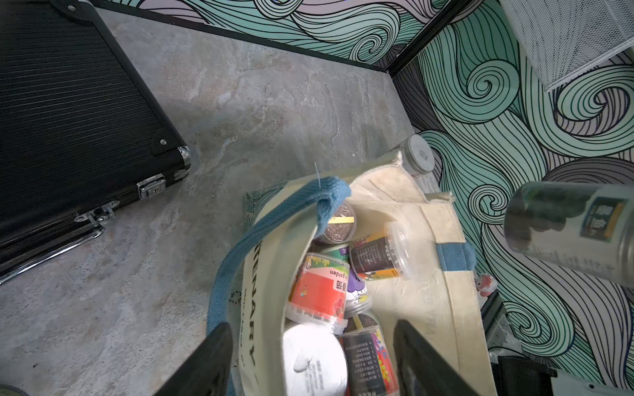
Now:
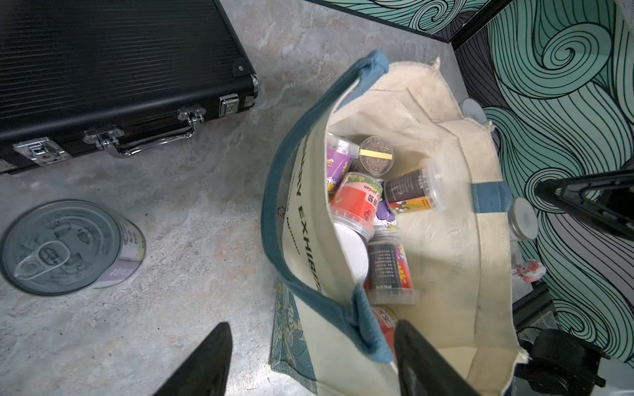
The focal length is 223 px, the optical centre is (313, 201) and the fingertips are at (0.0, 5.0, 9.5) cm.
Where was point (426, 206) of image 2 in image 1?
[395, 275]
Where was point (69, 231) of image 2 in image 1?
out of view
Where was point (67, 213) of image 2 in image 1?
out of view
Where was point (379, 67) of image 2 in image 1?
[340, 198]
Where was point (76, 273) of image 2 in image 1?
out of view
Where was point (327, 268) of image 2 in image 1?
out of view
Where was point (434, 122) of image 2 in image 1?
[397, 201]
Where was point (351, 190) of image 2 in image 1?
[316, 279]
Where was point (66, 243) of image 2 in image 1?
out of view
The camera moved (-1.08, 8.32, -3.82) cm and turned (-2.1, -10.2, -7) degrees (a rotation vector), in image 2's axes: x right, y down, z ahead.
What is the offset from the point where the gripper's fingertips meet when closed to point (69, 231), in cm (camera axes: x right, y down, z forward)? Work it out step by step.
Same point in image 1: out of view, so can't triangulate
Depth ≈ 18.5 cm
Right of the camera ≈ -20.4 cm
Down from the camera ≈ 2.3 cm
From the fingertips = (right, down, depth) - fingertips = (-20.4, 2.3, 18.5) - (0.0, 5.0, 9.5) = (-20.4, -2.7, 9.0) cm
Between the fingers? no
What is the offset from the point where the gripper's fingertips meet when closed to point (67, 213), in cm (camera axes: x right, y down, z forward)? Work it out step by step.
Same point in image 1: out of view, so can't triangulate
Depth ≈ 18.7 cm
Right of the camera ≈ -20.8 cm
Down from the camera ≈ 0.9 cm
From the fingertips = (right, down, depth) - fingertips = (-20.8, 0.9, 18.7) - (0.0, 5.0, 9.5) = (-20.8, -4.1, 9.2) cm
Between the fingers? no
